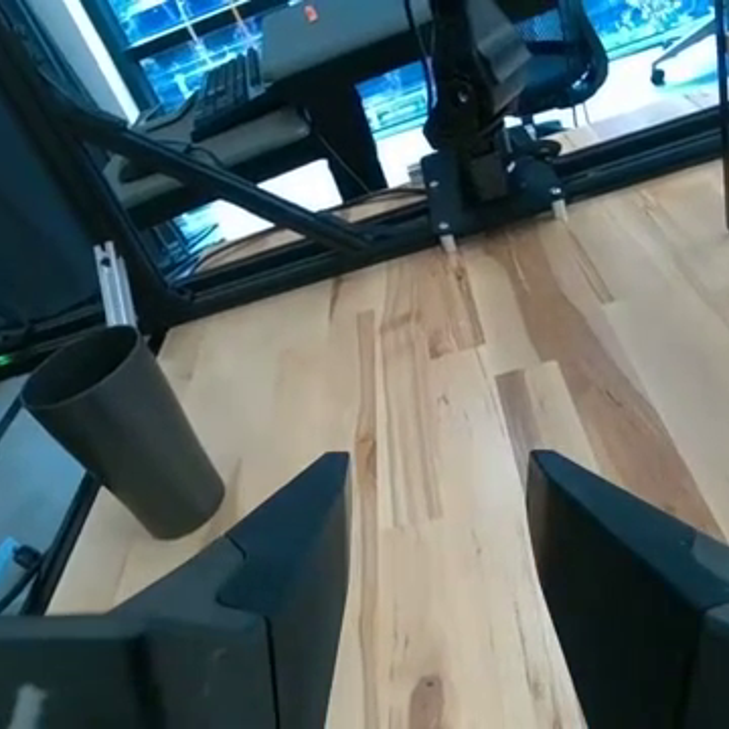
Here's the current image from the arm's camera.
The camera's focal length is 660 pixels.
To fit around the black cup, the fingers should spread 6.7 centimeters.
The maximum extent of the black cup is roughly 14.2 centimeters.
